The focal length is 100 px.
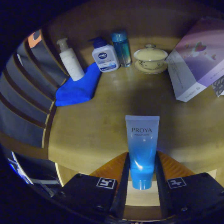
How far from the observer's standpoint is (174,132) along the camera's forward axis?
0.130 m

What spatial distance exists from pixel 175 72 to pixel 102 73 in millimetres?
185

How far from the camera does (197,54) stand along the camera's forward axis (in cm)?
8.1

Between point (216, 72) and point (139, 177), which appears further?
point (139, 177)

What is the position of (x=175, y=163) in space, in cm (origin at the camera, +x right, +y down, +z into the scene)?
(6.6, 6.9, 8.2)

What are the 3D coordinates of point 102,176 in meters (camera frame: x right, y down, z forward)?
(-0.016, 0.072, 0.080)

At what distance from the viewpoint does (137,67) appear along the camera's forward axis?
20.6 cm

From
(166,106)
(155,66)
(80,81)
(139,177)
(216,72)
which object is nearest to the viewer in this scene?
(216,72)

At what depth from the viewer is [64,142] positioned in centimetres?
19.6

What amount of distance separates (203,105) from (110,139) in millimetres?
185

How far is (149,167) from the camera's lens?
10.5 centimetres

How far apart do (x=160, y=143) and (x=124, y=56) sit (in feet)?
0.780

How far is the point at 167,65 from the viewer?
0.177 metres

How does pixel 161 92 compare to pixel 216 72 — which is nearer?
pixel 216 72

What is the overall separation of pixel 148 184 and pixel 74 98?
0.240m

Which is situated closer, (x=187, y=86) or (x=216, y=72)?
(x=216, y=72)

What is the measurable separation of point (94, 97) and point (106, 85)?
4.1cm

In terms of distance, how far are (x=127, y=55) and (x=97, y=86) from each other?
0.117 metres

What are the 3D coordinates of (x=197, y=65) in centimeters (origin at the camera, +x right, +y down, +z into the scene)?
(11.1, -7.9, 8.6)

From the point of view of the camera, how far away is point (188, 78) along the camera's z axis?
10.9cm

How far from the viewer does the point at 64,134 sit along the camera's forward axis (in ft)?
0.673

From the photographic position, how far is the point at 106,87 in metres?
0.222

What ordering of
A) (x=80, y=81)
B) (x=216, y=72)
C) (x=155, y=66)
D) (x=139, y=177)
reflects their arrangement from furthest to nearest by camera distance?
1. (x=80, y=81)
2. (x=155, y=66)
3. (x=139, y=177)
4. (x=216, y=72)
